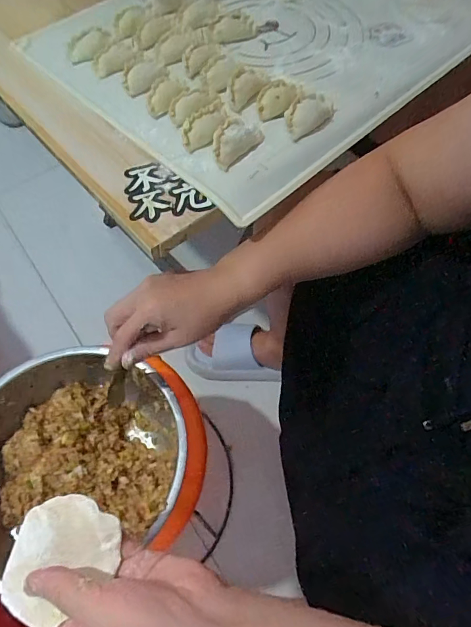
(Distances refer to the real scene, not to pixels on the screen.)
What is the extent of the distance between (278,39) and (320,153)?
7.73 inches

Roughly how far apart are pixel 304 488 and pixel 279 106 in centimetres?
46.8

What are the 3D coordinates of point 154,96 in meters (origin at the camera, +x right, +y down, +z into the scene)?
(-0.081, -0.219, 0.419)

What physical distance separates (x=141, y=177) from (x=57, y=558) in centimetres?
31.1

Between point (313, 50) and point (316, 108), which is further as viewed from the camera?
point (313, 50)

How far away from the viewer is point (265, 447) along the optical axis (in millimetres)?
822

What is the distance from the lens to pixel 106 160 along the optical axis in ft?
1.300

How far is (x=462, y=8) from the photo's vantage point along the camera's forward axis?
20.52 inches

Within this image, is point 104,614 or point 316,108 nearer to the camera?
point 104,614

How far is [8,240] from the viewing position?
111.6 cm

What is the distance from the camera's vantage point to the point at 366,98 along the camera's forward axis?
43.8 cm

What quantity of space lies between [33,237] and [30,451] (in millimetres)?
743

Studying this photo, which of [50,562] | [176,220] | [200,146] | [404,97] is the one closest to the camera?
[50,562]

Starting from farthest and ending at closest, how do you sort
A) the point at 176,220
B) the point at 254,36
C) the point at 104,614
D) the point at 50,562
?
1. the point at 254,36
2. the point at 176,220
3. the point at 50,562
4. the point at 104,614

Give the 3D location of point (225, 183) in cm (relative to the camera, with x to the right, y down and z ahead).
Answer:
(-0.9, -11.7, 37.4)

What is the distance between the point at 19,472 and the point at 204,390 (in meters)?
0.409

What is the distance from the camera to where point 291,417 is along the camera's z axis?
0.564m

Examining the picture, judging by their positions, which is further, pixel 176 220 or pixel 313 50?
pixel 313 50

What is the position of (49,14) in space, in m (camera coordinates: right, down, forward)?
(-0.272, -0.436, 0.608)

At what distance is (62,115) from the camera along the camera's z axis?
1.400 feet

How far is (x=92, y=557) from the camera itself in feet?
0.924

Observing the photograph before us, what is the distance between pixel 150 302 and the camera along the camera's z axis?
356 millimetres

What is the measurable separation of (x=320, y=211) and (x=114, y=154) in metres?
0.204
